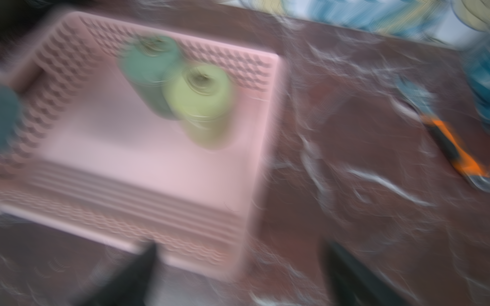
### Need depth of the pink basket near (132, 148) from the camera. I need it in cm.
Roughly 26.9 cm from the viewpoint.

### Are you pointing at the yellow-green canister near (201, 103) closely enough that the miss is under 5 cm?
No

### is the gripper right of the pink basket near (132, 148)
Yes

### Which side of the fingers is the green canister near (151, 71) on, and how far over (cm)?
11.4 cm left.

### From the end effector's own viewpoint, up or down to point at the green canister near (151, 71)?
I'd say up.

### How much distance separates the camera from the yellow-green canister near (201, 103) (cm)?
I'd say 19.5 cm.

